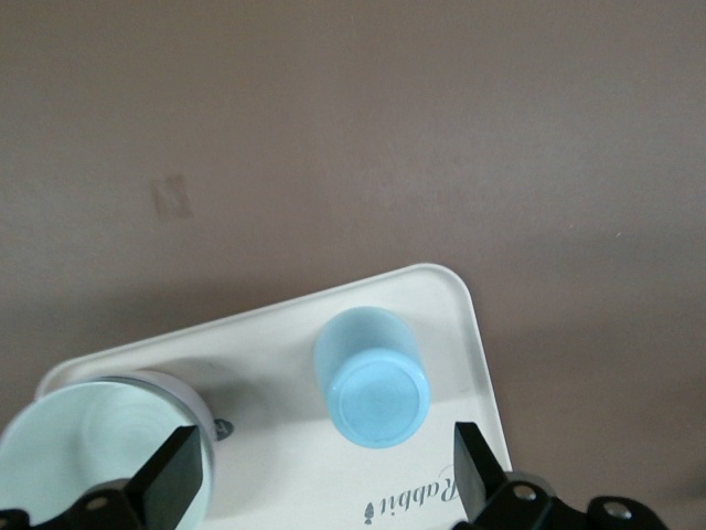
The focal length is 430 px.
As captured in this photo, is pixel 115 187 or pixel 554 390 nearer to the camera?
pixel 115 187

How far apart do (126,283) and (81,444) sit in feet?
0.353

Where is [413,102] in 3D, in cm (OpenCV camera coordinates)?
(4.1, -12.0, 30.5)

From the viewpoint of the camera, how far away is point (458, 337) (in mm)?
317

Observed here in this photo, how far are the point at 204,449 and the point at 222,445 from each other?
0.064 m

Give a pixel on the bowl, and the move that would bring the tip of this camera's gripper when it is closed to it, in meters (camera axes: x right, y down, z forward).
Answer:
(99, 441), offset (-0.159, 0.051, 0.116)

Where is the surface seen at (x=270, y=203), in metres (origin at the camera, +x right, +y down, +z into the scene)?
(-0.060, -0.047, 0.301)

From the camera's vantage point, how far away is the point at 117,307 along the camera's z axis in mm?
297

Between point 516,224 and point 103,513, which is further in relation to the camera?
point 516,224

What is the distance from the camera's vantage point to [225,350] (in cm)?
30.4

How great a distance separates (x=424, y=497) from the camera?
323 millimetres

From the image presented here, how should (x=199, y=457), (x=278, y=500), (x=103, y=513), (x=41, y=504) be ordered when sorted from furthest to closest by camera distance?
1. (x=278, y=500)
2. (x=41, y=504)
3. (x=199, y=457)
4. (x=103, y=513)

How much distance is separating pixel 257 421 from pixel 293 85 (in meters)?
0.240

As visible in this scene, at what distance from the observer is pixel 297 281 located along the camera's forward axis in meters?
0.307

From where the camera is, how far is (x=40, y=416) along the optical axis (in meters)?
0.246

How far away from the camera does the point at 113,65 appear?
11.27 inches

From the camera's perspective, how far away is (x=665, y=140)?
32.4 cm

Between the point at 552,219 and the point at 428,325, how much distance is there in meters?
0.123
